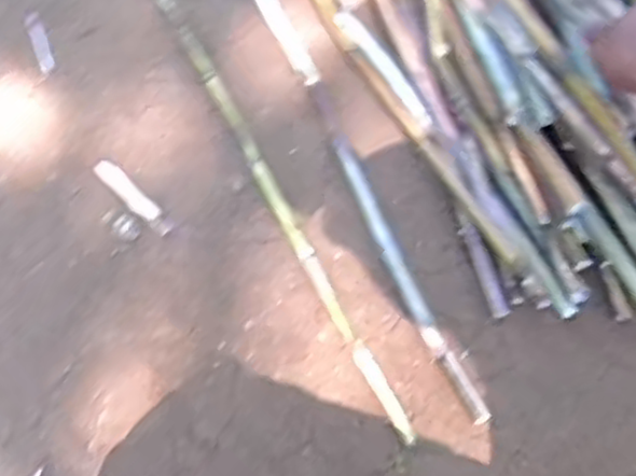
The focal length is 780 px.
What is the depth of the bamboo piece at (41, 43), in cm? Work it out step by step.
Opposite edges: (29, 13), (50, 73)
Real size ≈ 8.6 cm
Size in the image = √((50 − 29)² + (73 − 13)²) = 64 px
Distance = focal length × real size / size in the image = 780 × 8.6 / 64 = 104.8 cm
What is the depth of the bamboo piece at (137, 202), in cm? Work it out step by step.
Opposite edges: (97, 162), (168, 232)
Real size ≈ 11.6 cm
Size in the image = √((168 − 97)² + (232 − 162)²) = 100 px
Distance = focal length × real size / size in the image = 780 × 11.6 / 100 = 90.5 cm
